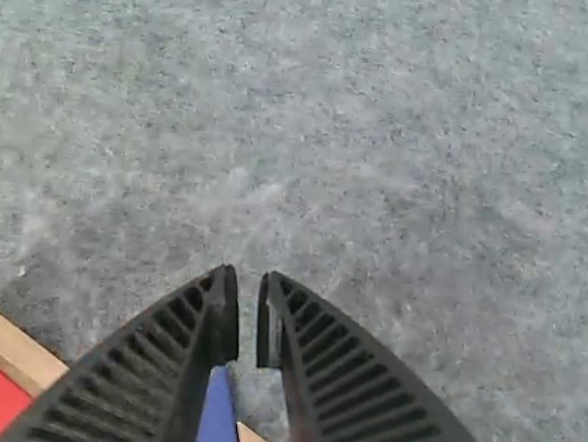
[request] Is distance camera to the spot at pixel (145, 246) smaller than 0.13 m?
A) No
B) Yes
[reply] A) No
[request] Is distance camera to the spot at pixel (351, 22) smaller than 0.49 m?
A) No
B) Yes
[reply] B) Yes
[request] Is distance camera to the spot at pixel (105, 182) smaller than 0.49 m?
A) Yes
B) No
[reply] A) Yes
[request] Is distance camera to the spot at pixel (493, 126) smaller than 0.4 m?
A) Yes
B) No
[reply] A) Yes
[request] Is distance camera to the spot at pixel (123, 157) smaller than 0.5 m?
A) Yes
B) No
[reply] A) Yes
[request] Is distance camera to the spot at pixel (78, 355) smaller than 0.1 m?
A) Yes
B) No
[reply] B) No
